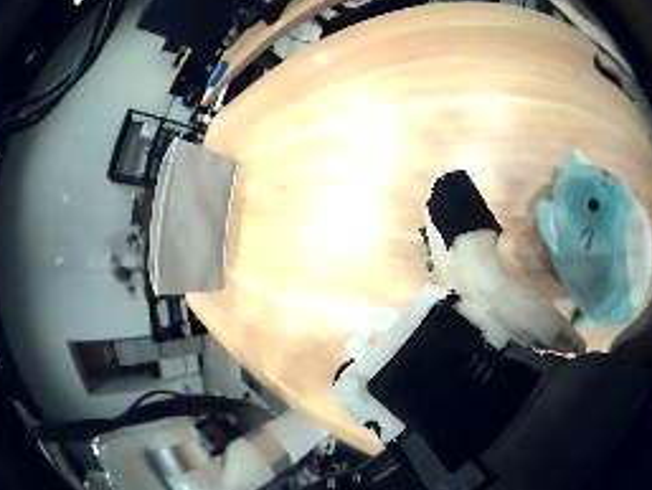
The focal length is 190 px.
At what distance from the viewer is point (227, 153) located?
0.475 m

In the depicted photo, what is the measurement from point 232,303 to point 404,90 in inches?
20.30

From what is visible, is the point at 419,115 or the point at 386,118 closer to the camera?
the point at 419,115

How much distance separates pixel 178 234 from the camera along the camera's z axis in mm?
333

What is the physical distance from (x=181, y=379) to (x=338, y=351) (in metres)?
3.787

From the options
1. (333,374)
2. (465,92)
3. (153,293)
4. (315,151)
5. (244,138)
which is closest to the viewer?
(465,92)

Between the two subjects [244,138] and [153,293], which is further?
[153,293]

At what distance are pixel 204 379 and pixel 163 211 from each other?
12.761ft

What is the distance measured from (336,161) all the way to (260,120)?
0.274 m

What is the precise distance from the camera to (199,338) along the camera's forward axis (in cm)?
241.6

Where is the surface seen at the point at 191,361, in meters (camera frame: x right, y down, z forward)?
(-2.227, 1.952, 2.455)

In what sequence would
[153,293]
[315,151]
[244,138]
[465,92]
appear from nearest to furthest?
[465,92], [315,151], [244,138], [153,293]

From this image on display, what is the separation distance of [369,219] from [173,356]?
336.2cm

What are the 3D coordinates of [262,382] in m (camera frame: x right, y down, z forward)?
(-0.136, 0.295, 0.347)

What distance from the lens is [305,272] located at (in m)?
0.279

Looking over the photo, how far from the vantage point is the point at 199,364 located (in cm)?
256.4

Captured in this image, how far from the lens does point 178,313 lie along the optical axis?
2.072m

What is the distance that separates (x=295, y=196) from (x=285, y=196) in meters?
0.025

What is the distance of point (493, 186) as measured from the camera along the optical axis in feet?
0.464

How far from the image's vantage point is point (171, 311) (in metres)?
1.974

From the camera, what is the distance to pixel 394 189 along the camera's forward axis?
20.4 cm

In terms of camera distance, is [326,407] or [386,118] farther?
[326,407]

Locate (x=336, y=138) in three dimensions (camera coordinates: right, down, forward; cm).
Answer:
(1.5, -15.3, 25.3)
